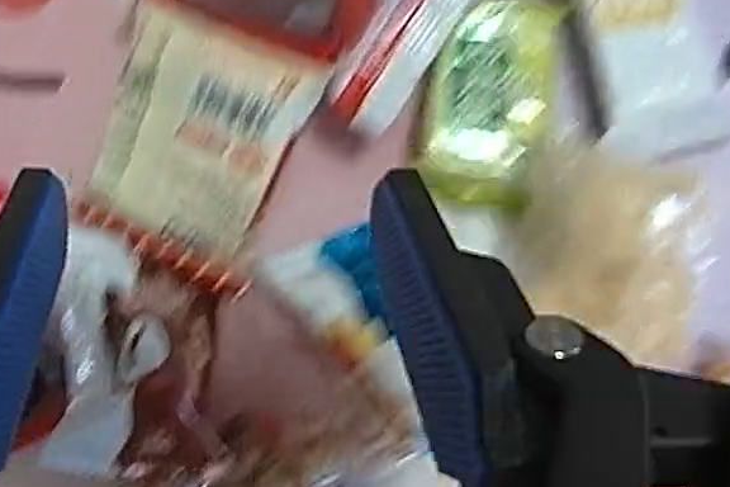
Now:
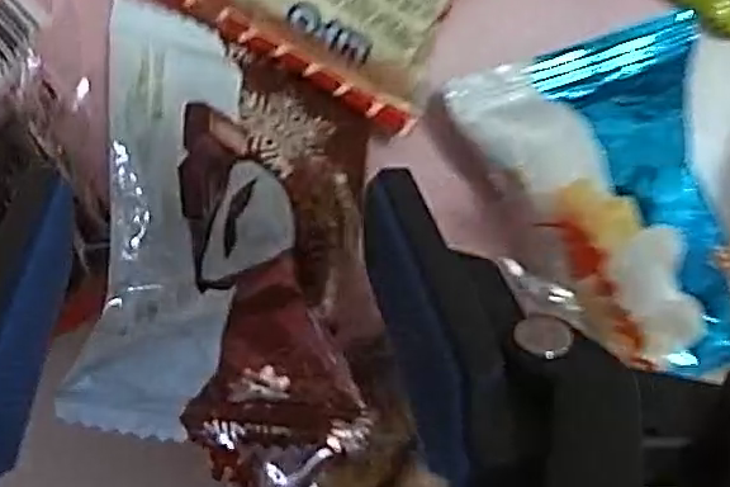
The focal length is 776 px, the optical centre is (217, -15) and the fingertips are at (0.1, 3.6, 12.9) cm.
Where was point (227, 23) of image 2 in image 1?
[130, 234]
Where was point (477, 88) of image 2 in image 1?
[284, 261]
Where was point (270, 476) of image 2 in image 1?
out of view
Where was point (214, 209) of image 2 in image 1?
[122, 344]
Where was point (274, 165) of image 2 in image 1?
[157, 317]
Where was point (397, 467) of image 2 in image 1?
out of view
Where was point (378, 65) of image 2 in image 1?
[220, 254]
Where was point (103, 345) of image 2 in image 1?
[60, 427]
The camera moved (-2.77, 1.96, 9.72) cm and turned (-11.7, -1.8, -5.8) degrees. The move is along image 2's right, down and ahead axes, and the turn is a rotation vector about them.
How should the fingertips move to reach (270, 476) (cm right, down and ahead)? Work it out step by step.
Same point in image 1: out of view, so can't triangulate
Depth by eye ≈ 11.7 cm
Right of the camera ≈ 0.9 cm
Down from the camera ≈ 8.7 cm
Offset = (right, down, depth) − fingertips = (0.9, 8.7, 11.7) − (0.1, 3.6, 12.9) = (0.8, 5.1, -1.2) cm
Between the fingers? no
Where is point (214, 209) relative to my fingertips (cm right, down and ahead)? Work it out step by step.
Same point in image 1: (122, 344)
Lens distortion: too large to triangulate
Depth by eye ≈ 12.2 cm
Right of the camera = (x − centre x) × depth / focal length = (214 − 217) × 12.2 / 776 = 0.0 cm
Down from the camera = (y − centre y) × depth / focal length = (209 − (-15)) × 12.2 / 776 = 3.5 cm
Offset = (right, down, depth) − fingertips = (0.0, 3.5, 12.2) − (0.1, 3.6, 12.9) = (-0.1, -0.1, -0.7) cm
Between the fingers? yes
